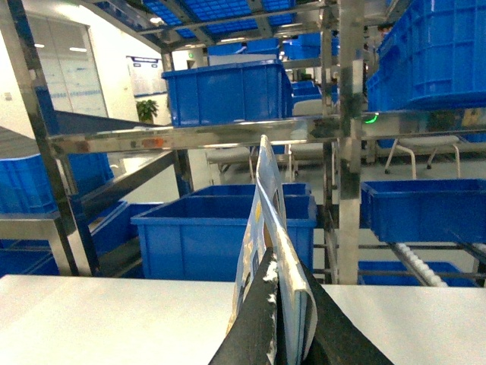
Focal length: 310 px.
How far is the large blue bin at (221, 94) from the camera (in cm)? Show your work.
Real span ≈ 36.5 cm
Edges: (170, 100), (290, 87)
Span in the image = √((290 − 170)² + (100 − 87)²) = 121 px
Depth = focal length × real span / span in the image = 310 × 36.5 / 121 = 93.5 cm
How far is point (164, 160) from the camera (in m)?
1.32
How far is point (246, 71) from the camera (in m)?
0.84
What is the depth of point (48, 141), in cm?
68.1
